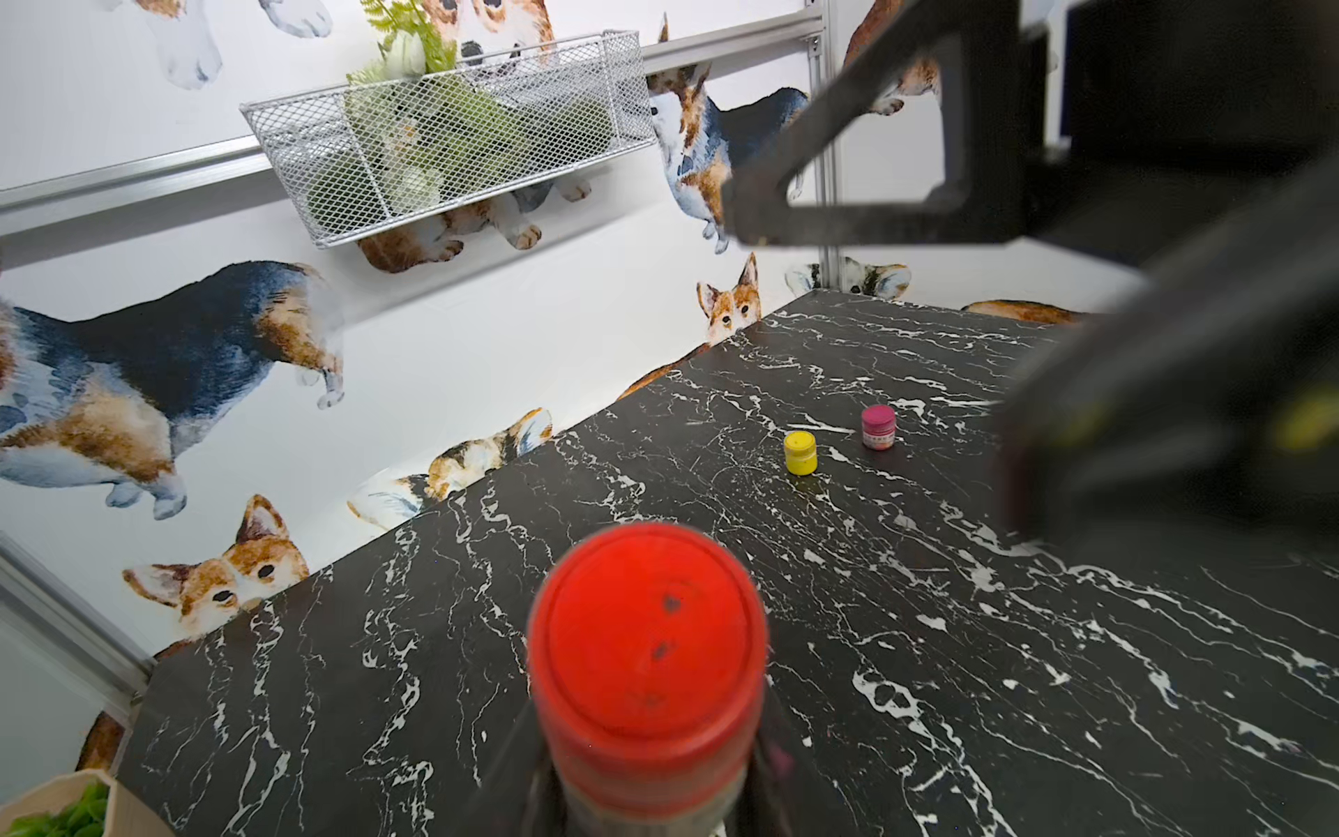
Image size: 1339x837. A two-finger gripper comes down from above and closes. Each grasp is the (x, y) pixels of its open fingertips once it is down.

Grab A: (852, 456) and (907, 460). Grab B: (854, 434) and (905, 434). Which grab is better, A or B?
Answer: B

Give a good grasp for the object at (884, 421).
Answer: [[854, 436], [905, 437]]

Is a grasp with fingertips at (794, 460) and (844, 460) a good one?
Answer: No

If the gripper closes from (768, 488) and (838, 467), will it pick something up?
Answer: No

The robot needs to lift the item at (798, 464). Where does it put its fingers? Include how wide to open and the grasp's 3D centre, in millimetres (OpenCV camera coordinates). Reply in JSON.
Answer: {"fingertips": [[777, 462], [826, 460]], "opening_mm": 52, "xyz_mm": [161, 55, 517]}

